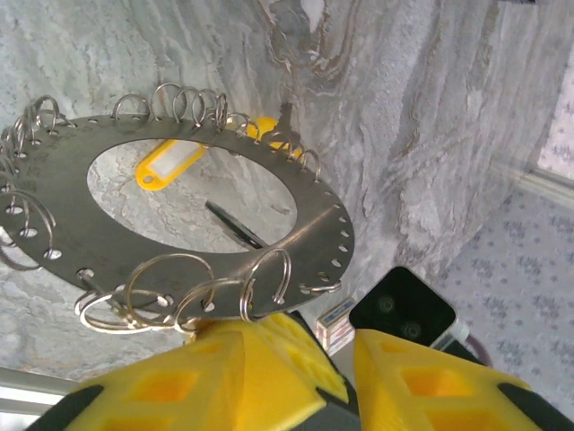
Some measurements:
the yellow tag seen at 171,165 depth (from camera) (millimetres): 211
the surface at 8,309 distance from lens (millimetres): 196
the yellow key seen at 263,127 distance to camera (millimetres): 244
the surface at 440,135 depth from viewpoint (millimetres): 409
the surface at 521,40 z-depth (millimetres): 422
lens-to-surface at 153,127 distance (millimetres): 190
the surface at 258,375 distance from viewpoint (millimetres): 100
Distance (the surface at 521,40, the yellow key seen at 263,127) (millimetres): 379
